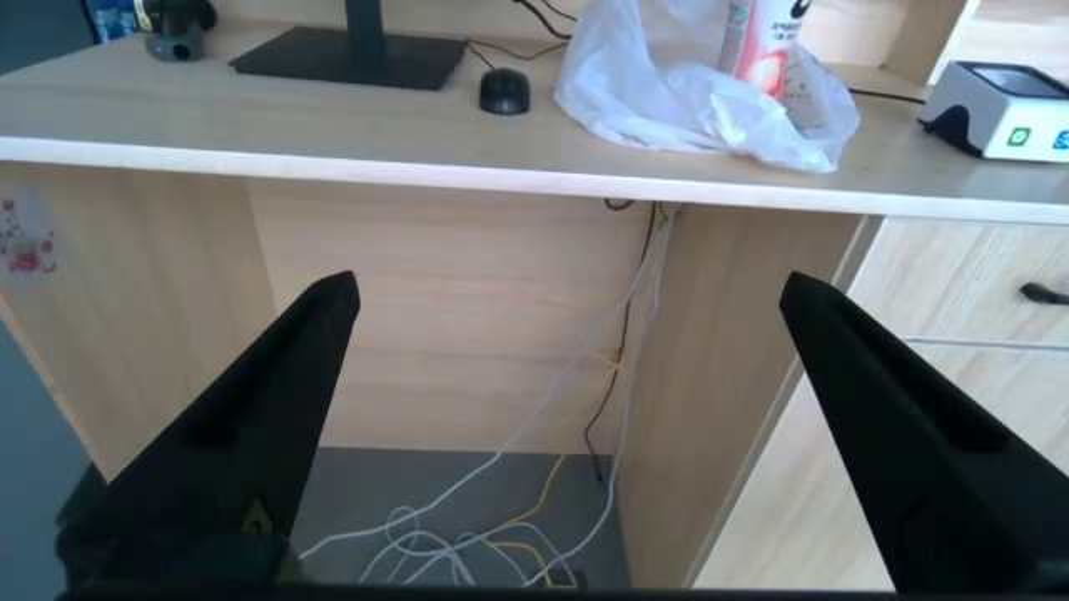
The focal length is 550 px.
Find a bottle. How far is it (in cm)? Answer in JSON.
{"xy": [770, 42], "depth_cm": 45.0}
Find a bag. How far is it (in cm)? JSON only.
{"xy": [643, 90], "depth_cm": 48.4}
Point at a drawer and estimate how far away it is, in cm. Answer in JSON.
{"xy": [944, 274], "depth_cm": 50.5}
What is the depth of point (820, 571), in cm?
83.7
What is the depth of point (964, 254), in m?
0.493
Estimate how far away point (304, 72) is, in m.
0.577
